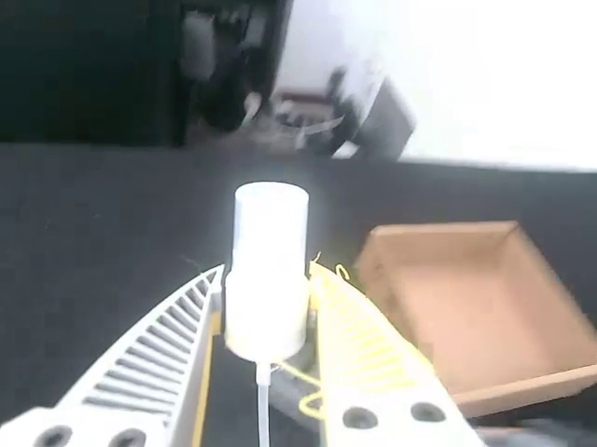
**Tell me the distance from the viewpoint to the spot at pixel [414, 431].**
2.9 inches

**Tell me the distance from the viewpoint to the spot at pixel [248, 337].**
4.6 inches

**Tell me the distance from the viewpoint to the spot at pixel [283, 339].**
4.6 inches

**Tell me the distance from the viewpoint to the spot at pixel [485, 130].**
40.0 inches

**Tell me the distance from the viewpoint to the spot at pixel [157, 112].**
26.7 inches

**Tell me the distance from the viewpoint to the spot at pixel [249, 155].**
22.1 inches

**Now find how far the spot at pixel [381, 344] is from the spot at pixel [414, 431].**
1.1 inches

